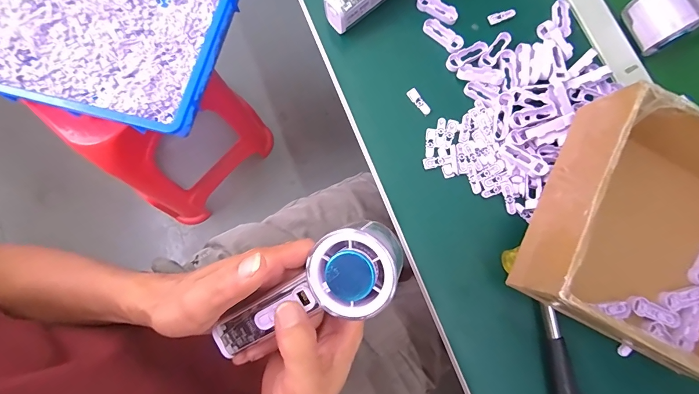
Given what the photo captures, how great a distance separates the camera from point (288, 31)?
1.255 metres

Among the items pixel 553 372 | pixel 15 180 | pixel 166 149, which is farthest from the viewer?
pixel 15 180

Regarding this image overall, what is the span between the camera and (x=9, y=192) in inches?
41.23

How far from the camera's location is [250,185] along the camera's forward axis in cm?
113.7

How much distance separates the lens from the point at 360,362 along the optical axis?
0.433 meters

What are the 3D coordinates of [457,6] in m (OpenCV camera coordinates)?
(0.129, -0.228, 0.410)

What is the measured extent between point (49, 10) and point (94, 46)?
0.347 ft

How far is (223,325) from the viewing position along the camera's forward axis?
26.8 centimetres

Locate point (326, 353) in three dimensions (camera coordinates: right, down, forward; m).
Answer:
(-0.017, 0.115, 0.254)

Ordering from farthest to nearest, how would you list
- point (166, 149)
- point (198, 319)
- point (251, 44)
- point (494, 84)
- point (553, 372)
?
point (251, 44) > point (166, 149) > point (494, 84) > point (553, 372) > point (198, 319)

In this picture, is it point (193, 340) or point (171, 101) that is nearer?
point (193, 340)

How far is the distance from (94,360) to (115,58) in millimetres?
597

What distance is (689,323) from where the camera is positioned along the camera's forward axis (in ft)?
1.081

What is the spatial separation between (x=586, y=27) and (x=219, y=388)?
1.837 feet

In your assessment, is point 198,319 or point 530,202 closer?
point 198,319

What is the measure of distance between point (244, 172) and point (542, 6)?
92.9cm

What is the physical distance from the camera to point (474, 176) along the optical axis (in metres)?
0.368

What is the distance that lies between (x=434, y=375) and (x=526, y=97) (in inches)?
14.68

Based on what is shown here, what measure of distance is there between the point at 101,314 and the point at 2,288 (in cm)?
9.3

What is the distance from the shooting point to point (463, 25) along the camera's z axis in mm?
407

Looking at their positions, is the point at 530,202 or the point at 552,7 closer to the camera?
the point at 530,202

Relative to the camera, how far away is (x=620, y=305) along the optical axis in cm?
32.7

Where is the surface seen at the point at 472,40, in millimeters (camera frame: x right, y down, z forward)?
(144, -184, 404)
